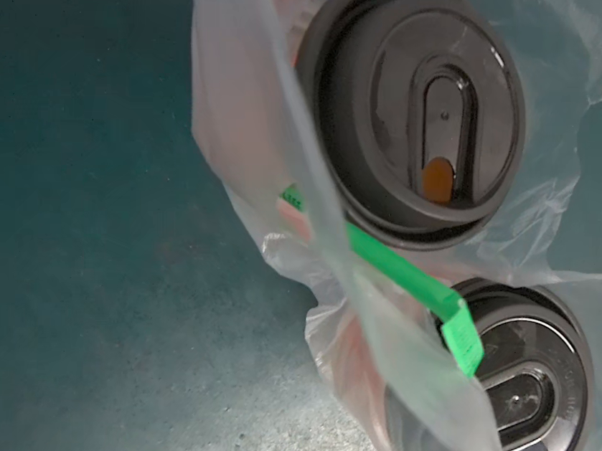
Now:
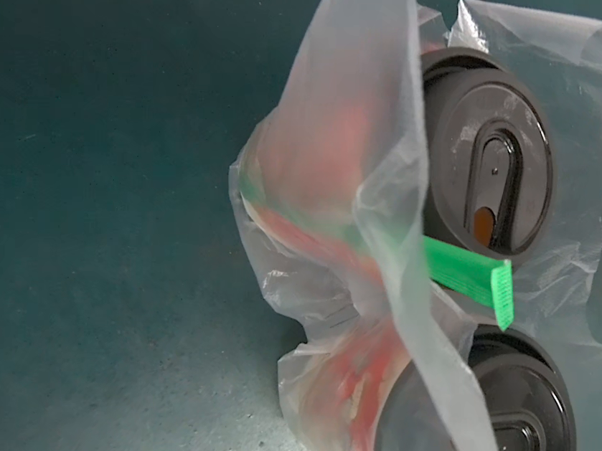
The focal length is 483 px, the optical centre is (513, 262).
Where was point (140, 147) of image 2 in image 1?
[83, 143]
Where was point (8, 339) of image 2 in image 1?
out of view
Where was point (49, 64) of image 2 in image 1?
out of view
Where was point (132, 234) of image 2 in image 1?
[84, 235]
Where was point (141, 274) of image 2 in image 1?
[98, 275]
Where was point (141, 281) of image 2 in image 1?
[99, 282]
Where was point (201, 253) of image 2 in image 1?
[159, 249]
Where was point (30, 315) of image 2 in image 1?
out of view
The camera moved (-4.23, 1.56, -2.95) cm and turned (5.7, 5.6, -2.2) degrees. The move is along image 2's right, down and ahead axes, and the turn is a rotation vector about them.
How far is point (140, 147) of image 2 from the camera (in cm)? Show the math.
Match in image 1: (83, 143)
Lens distortion: small, but non-square pixels can throw off triangulation
Depth ≈ 26.0 cm
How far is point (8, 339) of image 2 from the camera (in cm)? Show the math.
Match in image 1: out of view, so can't triangulate
Depth ≈ 22.8 cm
